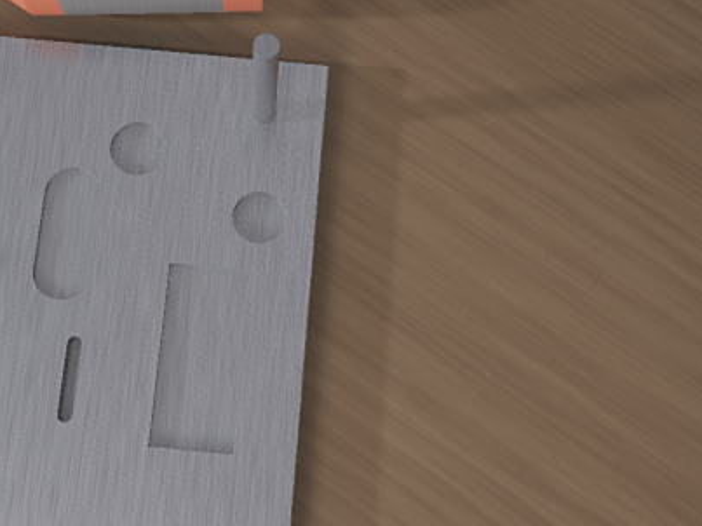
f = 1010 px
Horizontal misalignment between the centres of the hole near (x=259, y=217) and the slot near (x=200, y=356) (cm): 6 cm
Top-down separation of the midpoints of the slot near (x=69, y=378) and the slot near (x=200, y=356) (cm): 5 cm
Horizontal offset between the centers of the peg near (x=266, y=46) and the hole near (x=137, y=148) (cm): 5 cm
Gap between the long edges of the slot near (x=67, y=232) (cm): 2 cm
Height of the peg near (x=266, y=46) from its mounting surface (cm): 7 cm
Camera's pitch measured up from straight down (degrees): 12°
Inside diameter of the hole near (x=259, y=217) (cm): 2 cm
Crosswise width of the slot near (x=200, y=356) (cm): 3 cm
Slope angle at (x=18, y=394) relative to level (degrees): 0°
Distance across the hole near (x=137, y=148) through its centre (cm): 2 cm
